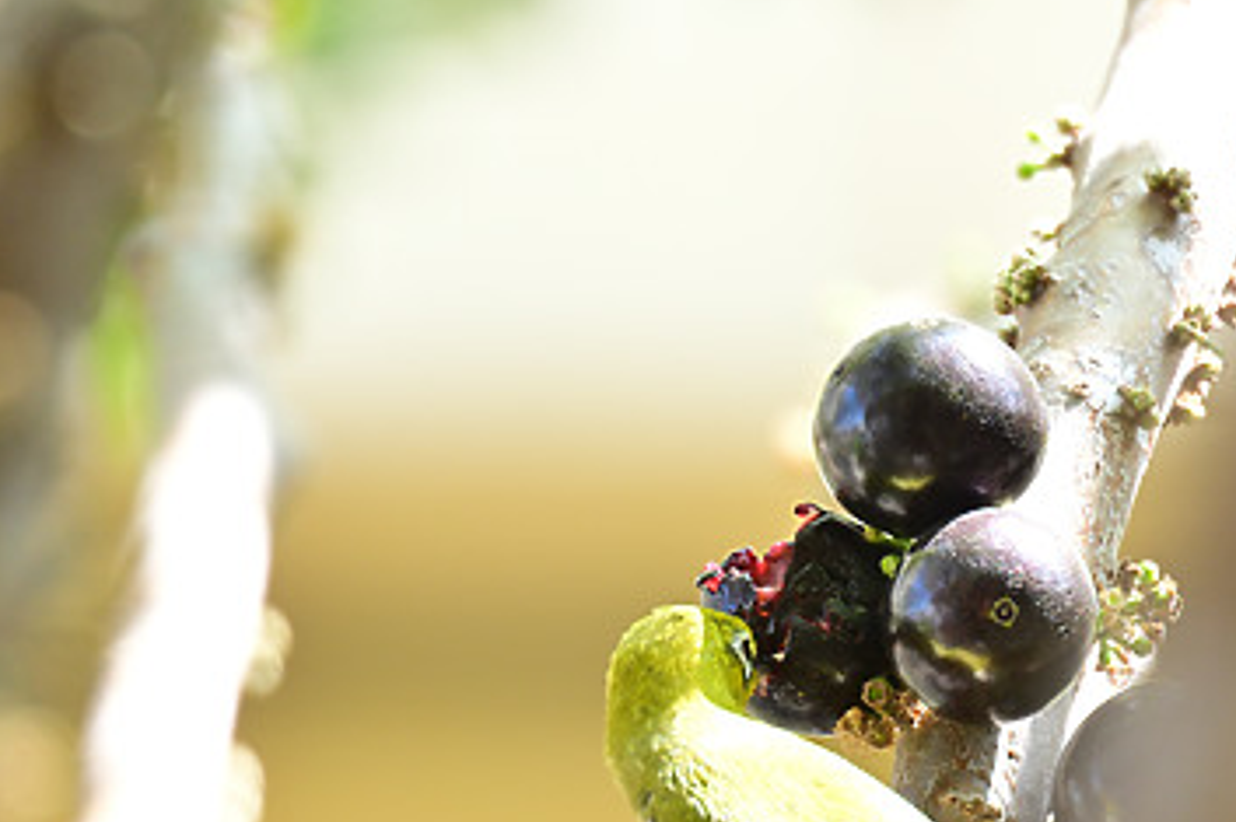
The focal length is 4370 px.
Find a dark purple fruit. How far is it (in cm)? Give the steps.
Pixel: (929, 424)
Opposite edges: (821, 456), (1038, 397)
Span in the image = sqrt((1038 - 821)^2 + (456 - 397)^2) = 225 px
Actual span: about 2.5 cm
Distance = focal length * actual span / span in the image = 4370 * 2.5 / 225 = 48.6 cm
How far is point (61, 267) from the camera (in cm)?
28.5
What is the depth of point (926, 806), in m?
0.498
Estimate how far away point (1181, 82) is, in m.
0.514
